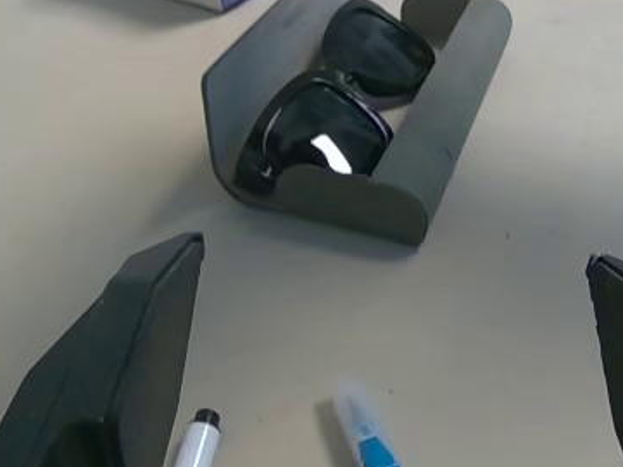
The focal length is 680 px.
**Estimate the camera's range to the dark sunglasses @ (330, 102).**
Approx. 28.7 centimeters

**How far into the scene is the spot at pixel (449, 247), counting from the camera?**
Approx. 26.0 centimeters

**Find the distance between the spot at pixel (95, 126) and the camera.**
Approx. 33.2 centimeters

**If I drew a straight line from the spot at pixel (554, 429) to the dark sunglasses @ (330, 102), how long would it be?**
Approx. 15.7 centimeters

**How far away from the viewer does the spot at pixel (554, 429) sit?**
Approx. 20.3 centimeters

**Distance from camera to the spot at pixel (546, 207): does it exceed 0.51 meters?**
No

